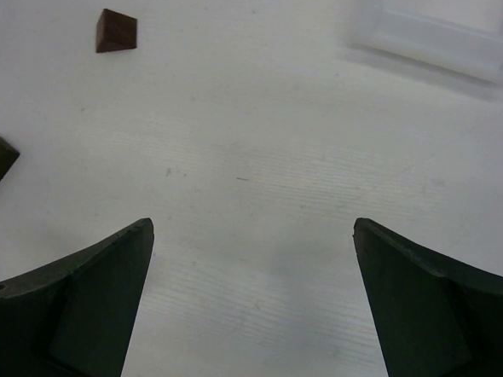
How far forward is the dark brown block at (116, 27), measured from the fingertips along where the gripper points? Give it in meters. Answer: 0.209m
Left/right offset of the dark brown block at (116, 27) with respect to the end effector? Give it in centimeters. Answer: 12.5cm left
